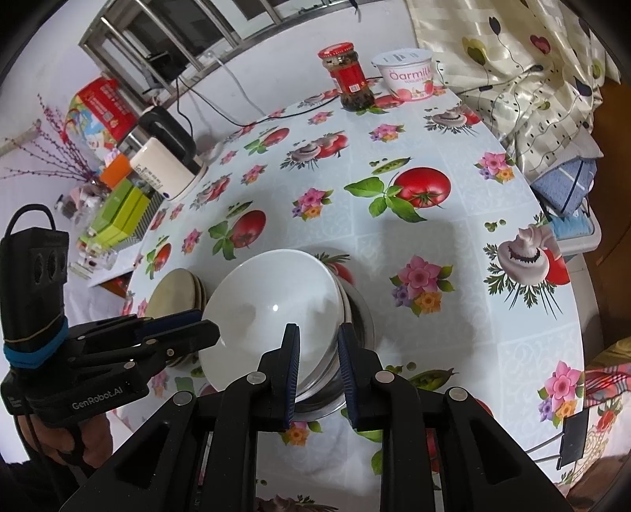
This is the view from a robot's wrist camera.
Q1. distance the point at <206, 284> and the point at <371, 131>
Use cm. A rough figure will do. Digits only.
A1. 35

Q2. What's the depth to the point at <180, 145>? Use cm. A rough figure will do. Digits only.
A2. 45

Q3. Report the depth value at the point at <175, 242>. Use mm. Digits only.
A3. 442

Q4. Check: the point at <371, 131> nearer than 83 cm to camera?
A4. Yep.

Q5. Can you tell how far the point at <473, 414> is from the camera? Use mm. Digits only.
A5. 53

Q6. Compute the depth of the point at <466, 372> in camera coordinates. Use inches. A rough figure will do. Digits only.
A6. 6

